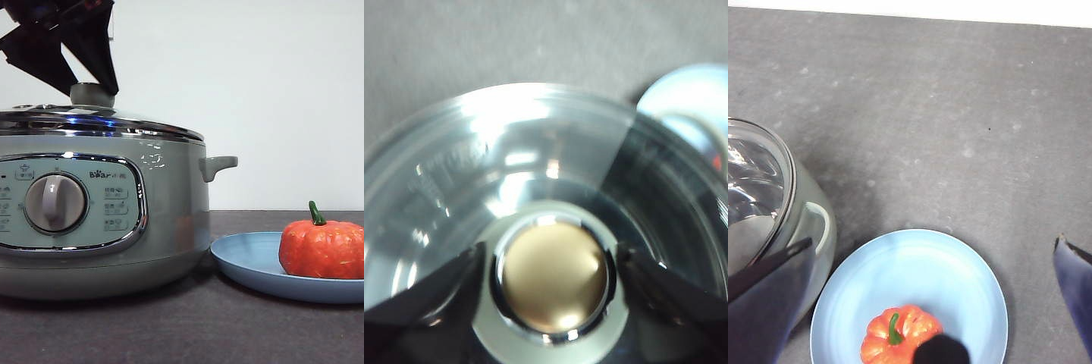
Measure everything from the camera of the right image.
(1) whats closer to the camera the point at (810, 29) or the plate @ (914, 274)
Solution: plate @ (914, 274)
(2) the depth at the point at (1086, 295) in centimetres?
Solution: 10.3
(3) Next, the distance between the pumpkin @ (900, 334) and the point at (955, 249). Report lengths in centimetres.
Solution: 11.6
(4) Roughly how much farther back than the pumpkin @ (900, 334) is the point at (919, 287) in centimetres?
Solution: 7.7
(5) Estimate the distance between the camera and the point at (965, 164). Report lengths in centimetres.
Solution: 47.9
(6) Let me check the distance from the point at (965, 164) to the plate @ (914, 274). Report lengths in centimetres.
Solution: 17.2
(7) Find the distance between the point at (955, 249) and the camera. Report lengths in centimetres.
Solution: 39.0
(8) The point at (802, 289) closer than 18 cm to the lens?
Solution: Yes.
